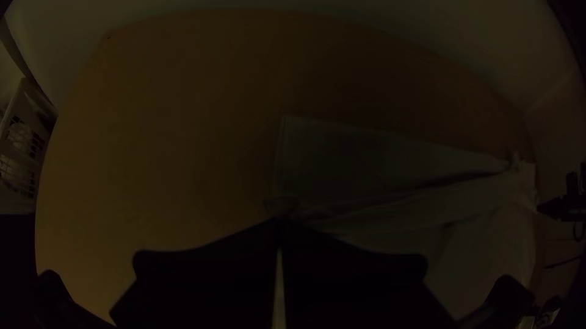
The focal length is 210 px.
- which nearer the spot at (201,186) vs the spot at (163,24): The spot at (201,186).
- which nearer the spot at (343,68) vs the spot at (124,225): The spot at (124,225).
- which nearer the spot at (214,146) vs the spot at (395,92): The spot at (214,146).
- camera-to-spot at (385,130) distance: 19.2 cm.
- range the spot at (163,24) to the spot at (395,92): 33.8 cm.
